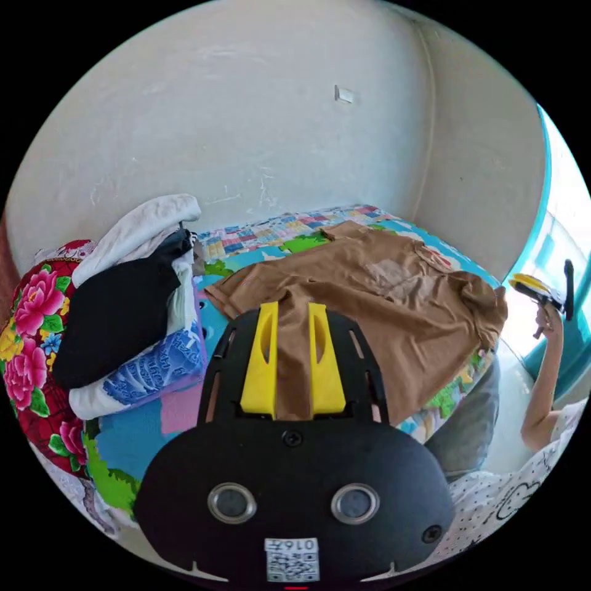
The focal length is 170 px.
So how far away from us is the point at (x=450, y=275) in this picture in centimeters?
42.4 cm

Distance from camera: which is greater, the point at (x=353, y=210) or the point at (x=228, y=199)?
the point at (x=353, y=210)

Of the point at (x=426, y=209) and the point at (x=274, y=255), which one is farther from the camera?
the point at (x=426, y=209)

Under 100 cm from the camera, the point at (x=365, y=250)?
yes

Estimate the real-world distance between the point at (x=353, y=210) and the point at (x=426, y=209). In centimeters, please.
96.6 cm

